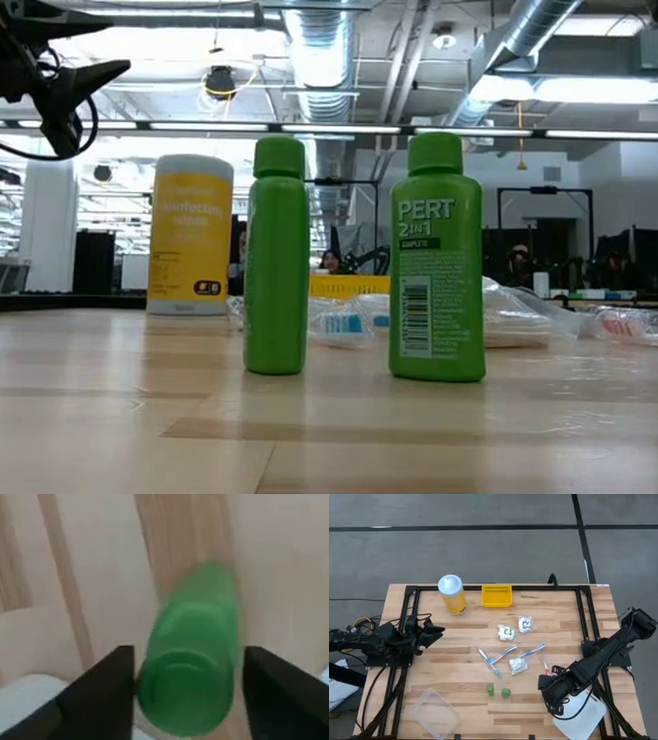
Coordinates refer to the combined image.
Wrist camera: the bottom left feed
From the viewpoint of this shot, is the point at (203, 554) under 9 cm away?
No.
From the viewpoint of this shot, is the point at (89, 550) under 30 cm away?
Yes.
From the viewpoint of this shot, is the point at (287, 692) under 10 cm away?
Yes.
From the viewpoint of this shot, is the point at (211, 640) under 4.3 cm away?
No.
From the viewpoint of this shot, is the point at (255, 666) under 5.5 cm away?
No.
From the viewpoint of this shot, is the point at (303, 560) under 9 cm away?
No.
